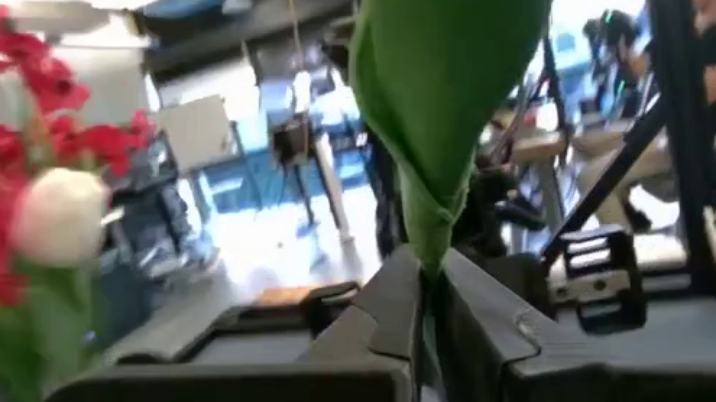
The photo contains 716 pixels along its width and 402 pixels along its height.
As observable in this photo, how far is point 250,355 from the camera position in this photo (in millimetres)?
751

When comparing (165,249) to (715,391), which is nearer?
(715,391)

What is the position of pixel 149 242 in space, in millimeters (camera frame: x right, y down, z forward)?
(-1686, 332, 3898)

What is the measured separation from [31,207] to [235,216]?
435.2cm

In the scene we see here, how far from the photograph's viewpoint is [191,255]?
4266 mm

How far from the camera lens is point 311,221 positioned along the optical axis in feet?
14.132

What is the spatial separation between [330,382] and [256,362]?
741 mm

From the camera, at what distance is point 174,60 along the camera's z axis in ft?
14.840

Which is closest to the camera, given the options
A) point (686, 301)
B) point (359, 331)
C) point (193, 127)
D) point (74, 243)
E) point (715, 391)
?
point (715, 391)

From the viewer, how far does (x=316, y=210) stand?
14.009 ft

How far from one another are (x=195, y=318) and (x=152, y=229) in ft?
2.915

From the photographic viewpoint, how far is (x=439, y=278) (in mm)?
91

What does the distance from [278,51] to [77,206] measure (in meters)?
4.402

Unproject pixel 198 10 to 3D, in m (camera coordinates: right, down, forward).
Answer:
(-1.483, -1.779, 4.396)

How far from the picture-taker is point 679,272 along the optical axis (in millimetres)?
537

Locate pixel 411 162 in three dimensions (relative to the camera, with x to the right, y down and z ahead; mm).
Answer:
(10, -7, 85)

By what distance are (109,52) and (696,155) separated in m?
4.798

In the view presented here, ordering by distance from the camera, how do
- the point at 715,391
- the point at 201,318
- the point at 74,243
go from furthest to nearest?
the point at 201,318 → the point at 74,243 → the point at 715,391

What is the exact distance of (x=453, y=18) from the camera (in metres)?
0.069

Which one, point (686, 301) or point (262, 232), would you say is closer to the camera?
point (686, 301)

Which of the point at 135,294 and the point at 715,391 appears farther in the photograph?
the point at 135,294

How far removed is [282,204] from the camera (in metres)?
4.343

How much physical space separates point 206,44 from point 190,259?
2012mm
